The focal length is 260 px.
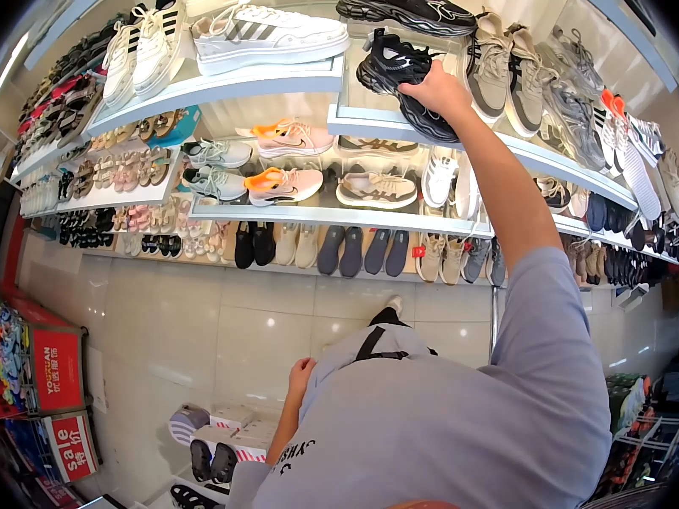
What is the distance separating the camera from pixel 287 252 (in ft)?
4.118

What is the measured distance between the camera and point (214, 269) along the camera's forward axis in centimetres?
150.6

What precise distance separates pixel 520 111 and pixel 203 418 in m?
2.023

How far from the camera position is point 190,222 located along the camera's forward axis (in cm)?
106.9

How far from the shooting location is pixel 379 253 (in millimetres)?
1224

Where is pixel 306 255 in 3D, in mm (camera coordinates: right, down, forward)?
(-157, 6, 1234)

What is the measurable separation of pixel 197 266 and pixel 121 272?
41.27 inches

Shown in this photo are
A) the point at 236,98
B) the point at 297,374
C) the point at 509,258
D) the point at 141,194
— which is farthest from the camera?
the point at 236,98

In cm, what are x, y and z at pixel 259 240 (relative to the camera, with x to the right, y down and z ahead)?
(-39.4, -7.1, 123.8)

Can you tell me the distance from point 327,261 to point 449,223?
1.906 ft

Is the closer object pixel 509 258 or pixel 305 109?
pixel 509 258

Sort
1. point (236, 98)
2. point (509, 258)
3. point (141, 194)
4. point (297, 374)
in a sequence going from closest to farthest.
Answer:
point (509, 258) → point (297, 374) → point (141, 194) → point (236, 98)

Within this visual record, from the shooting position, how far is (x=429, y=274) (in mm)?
1216

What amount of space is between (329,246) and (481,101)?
3.064ft

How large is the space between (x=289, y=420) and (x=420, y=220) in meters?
0.740

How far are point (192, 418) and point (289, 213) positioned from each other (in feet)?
4.555

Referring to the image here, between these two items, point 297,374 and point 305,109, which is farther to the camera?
point 305,109

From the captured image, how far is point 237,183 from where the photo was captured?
2.743 feet

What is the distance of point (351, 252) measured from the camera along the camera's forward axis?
124.7 cm

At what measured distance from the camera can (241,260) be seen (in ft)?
4.056

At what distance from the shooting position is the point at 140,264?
1.584 meters

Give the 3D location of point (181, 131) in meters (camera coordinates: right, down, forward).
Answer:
(-0.559, -0.439, 0.721)
